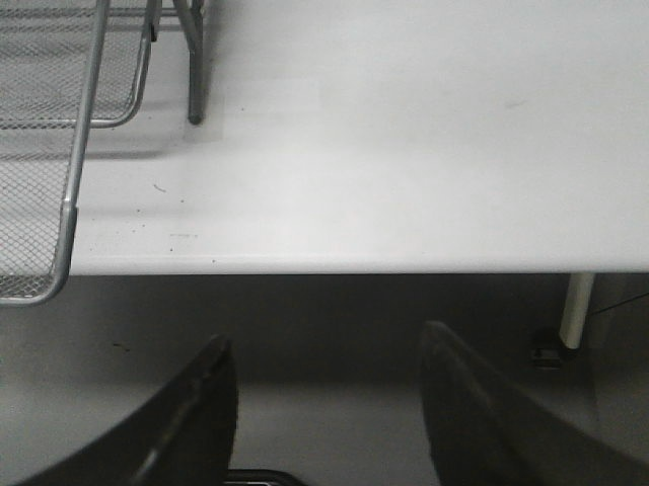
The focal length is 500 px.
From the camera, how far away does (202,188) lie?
14.68 inches

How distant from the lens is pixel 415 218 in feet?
1.177

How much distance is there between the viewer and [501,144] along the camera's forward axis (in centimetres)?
37.4

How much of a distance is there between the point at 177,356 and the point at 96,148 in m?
0.770

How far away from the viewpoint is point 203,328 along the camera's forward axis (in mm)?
1081

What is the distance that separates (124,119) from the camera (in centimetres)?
33.8

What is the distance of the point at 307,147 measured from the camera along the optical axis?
381mm

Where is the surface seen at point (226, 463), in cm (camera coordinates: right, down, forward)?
(-1.9, 4.7, 10.2)

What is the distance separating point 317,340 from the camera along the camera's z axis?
1064 mm

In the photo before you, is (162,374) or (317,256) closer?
(317,256)

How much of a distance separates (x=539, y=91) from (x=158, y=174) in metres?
0.298

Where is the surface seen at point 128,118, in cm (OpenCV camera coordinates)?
(-13.0, -7.6, 33.9)

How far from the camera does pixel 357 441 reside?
1.005 m

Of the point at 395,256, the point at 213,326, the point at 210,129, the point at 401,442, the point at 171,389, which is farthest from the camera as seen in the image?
the point at 213,326

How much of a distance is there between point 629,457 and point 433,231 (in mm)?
296

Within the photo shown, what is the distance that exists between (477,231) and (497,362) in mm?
773

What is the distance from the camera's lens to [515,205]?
1.174 ft

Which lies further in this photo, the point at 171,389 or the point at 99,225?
the point at 99,225

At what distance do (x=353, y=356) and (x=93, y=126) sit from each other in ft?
2.679

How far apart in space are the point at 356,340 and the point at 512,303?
0.341 m

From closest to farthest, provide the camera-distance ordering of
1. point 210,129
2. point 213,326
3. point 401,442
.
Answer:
point 210,129 < point 401,442 < point 213,326

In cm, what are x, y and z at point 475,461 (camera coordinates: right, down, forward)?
(2.5, 3.7, 8.1)
